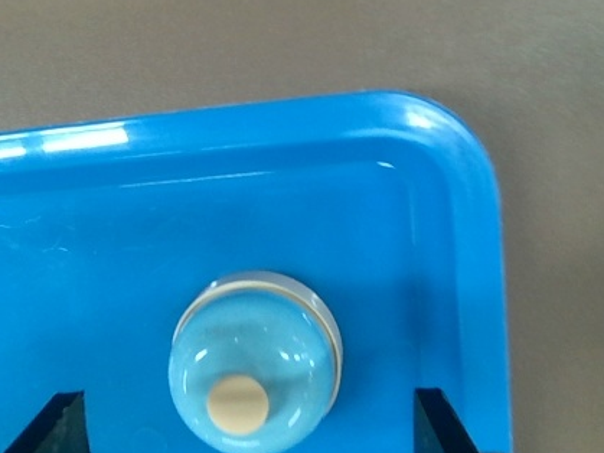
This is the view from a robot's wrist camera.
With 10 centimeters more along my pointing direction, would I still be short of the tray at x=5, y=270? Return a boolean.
False
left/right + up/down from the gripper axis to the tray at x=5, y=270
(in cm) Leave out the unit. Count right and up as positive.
(-10.3, 2.2)
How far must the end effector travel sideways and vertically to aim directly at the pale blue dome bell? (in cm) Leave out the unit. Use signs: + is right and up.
(0.2, 0.9)
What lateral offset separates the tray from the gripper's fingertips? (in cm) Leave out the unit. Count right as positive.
-10.3
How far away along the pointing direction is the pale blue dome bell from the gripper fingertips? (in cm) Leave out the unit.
2.0
